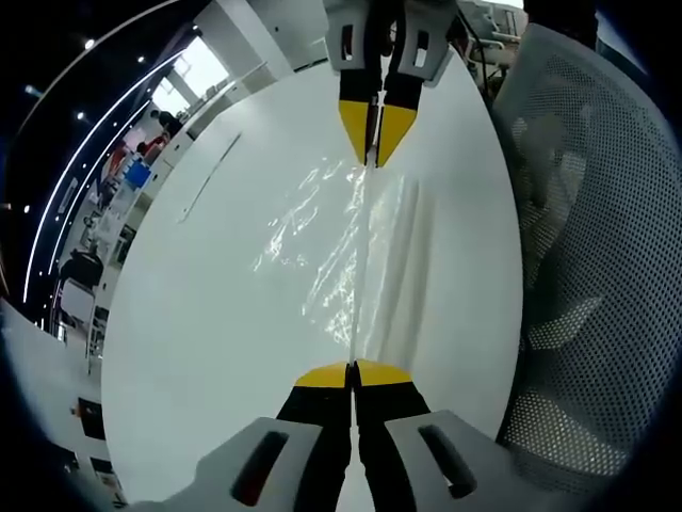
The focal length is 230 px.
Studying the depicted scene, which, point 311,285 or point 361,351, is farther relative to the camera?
point 311,285

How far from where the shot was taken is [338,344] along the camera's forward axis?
0.584 ft

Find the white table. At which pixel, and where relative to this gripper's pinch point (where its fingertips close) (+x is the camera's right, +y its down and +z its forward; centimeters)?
(213, 320), offset (-16.9, 3.0, 12.1)

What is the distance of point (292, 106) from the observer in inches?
18.59

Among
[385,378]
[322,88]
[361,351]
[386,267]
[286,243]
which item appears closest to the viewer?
[385,378]

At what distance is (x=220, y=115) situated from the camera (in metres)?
0.928

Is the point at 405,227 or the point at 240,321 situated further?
the point at 240,321

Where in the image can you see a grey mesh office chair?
(597,267)

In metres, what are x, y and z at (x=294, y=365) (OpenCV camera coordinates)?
(-0.047, 0.096, 0.183)

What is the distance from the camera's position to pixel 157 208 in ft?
2.083

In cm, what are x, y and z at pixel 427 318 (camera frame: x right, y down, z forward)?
(6.2, 4.6, 16.1)

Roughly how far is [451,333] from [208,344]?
273 millimetres

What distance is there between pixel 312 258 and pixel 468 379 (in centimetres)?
17.9

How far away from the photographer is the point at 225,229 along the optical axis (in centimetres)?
31.8

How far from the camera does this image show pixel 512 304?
0.137 meters

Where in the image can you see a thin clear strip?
(208,176)

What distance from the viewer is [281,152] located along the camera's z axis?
0.359 metres

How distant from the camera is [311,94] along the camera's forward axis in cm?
46.9

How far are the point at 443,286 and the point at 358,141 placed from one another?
0.128m

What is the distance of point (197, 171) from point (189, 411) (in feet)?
2.116

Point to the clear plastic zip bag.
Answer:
(330, 245)
